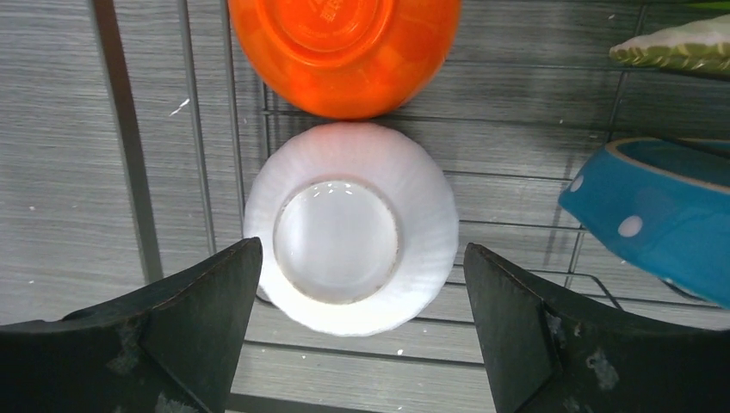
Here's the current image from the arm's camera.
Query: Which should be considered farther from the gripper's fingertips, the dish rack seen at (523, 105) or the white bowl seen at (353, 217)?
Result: dish rack
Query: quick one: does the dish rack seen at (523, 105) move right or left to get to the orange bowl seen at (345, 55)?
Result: left
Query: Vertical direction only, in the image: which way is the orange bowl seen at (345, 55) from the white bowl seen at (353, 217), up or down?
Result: up
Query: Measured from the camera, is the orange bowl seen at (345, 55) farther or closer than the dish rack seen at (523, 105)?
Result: closer
